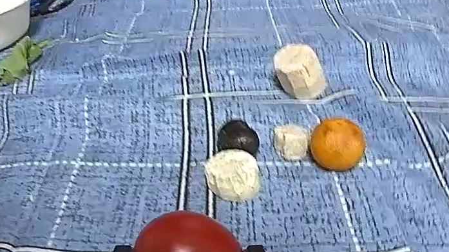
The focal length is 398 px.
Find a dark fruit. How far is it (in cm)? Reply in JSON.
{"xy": [238, 137], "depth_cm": 22.7}
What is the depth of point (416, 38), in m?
0.31
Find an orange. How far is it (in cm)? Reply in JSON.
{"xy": [337, 143], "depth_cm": 20.5}
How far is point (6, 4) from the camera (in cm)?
46.8
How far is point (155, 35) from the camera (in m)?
0.39
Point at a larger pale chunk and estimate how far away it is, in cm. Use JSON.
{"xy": [299, 70], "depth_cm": 26.2}
